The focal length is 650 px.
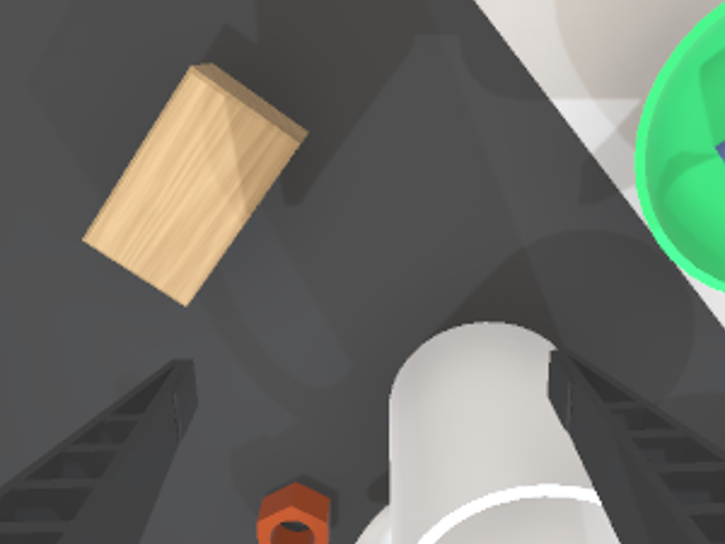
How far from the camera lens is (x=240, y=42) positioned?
200 mm

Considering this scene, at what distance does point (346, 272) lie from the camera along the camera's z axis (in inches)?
8.85

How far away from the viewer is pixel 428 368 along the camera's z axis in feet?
0.705

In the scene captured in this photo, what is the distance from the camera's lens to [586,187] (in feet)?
0.696

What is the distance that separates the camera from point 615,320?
0.748ft

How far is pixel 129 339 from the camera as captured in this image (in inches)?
9.29

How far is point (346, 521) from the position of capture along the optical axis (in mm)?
260

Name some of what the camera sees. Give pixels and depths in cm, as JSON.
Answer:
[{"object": "block", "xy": [194, 182], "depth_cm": 18.8}, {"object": "nut", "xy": [286, 540], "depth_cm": 25.7}]

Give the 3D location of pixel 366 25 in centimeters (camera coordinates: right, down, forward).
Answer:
(0.1, -7.7, 19.7)

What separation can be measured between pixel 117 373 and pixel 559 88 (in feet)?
0.602

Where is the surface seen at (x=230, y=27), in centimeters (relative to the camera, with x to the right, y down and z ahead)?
(-4.1, -7.6, 19.8)

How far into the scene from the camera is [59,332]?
0.773 feet
